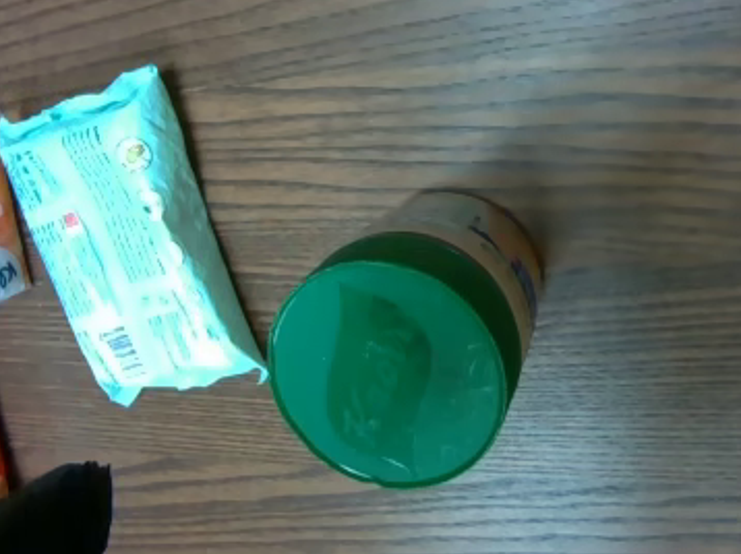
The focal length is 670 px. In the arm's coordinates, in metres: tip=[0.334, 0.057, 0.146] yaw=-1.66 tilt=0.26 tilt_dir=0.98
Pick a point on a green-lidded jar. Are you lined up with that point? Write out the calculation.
Green-lidded jar: pixel (400, 340)
Spot straight below the gripper: (507, 295)
Gap right in the image ≈ -0.025 m
Gap up in the image ≈ -0.009 m
Image right, in the arm's axes = (cos(yaw), sin(yaw)) = (cos(-1.66), sin(-1.66)) = (-0.089, -0.996)
Image up, in the arm's axes = (-sin(yaw), cos(yaw)) = (0.996, -0.089)
Move = gap right * image right + gap up * image up = -0.025 * (-0.089, -0.996) + (-0.009) * (0.996, -0.089) = (-0.007, 0.026) m
Goal = tip + move = (0.334, 0.057) + (-0.007, 0.026) = (0.327, 0.083) m
Distance to move = sqrt((-0.007)^2 + 0.026^2) = 0.027 m
Lined up (within 0.02 m)? 0.027 >= 0.02, so no
